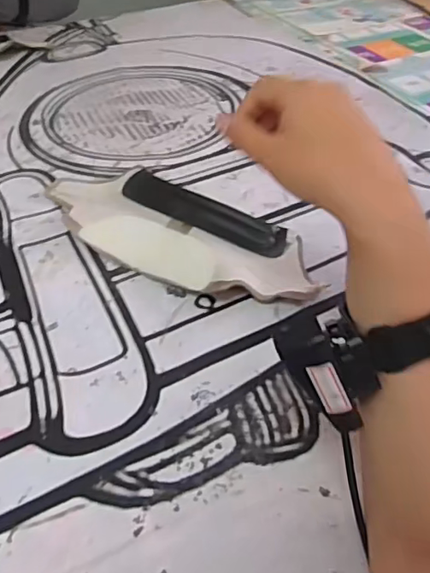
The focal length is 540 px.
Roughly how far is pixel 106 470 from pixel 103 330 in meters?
0.140

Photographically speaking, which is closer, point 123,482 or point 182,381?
point 123,482

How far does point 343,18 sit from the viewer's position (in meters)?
1.098

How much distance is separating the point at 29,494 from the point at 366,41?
0.984 metres

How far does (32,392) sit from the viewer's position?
487 mm

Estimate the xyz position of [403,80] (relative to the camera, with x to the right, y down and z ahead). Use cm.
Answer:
(32.0, -35.5, 88.9)

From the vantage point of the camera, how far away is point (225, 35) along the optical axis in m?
1.061

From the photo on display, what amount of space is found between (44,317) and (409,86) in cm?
69.9

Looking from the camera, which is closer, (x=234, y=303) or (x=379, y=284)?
(x=379, y=284)

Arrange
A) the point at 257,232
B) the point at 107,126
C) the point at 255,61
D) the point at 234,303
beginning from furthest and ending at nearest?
1. the point at 255,61
2. the point at 107,126
3. the point at 257,232
4. the point at 234,303

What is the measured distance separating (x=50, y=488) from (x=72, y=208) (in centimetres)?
32.6

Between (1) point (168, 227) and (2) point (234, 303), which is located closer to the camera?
(2) point (234, 303)

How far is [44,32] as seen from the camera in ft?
3.664

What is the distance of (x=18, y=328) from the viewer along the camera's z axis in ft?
1.759

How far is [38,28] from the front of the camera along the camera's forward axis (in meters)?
1.123

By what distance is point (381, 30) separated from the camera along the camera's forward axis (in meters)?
1.054

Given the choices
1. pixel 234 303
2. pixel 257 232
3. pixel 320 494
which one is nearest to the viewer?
pixel 320 494

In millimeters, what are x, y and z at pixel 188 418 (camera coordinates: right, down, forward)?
(-23, 105, 466)

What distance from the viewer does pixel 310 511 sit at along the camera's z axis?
41.4 cm

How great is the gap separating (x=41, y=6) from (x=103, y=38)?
218mm

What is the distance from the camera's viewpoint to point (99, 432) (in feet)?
1.498

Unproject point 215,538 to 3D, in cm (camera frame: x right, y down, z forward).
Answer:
(-0.1, 17.0, 40.2)

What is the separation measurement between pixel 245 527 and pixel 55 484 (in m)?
0.144
